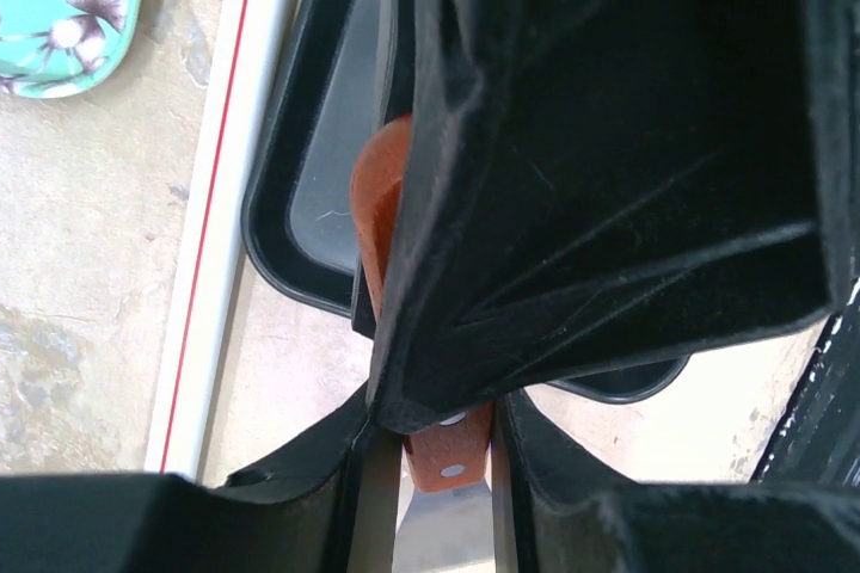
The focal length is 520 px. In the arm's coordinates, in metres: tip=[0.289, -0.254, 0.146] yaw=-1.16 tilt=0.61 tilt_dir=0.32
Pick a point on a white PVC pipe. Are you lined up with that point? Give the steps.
White PVC pipe: at (198, 339)
Where the gripper would land if lowered straight down: (448, 375)
Error right in the picture ≈ -0.118 m
Error up in the picture ≈ -0.024 m, ignoring height (the point only appears above the landing spot because of the viewpoint)
Picture right, in the arm's axes = (cos(yaw), sin(yaw)) = (cos(-1.16), sin(-1.16)) = (0.399, -0.917)
Picture up, in the arm's axes = (-sin(yaw), cos(yaw)) = (0.917, 0.399)
Move = error right × picture right + error up × picture up = -0.118 × (0.399, -0.917) + (-0.024) × (0.917, 0.399) = (-0.069, 0.099) m
Target = tip + move = (0.289, -0.254) + (-0.069, 0.099) = (0.220, -0.155) m
Distance to move = √((-0.069)² + 0.099²) = 0.121 m
Lined up (within 0.02 m)? 0.121 ≥ 0.02, so no
